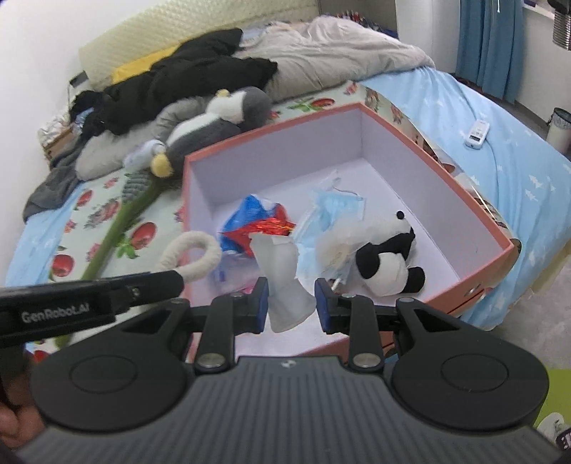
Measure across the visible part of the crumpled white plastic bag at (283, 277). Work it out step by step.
True size ≈ 5.9 cm
Edge pixels: (273, 235), (296, 326)
Size in the image = √((296 - 273)² + (326 - 235)²) = 94 px
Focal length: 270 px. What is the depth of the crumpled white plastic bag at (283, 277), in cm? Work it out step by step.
Depth = focal length · true size / size in the image = 270 · 5.9 / 94 = 16.9 cm
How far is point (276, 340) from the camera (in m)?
0.28
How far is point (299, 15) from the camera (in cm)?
153.2
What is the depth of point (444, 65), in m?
1.69
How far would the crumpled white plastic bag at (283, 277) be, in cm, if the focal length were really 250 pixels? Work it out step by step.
Depth = focal length · true size / size in the image = 250 · 5.9 / 94 = 15.7 cm
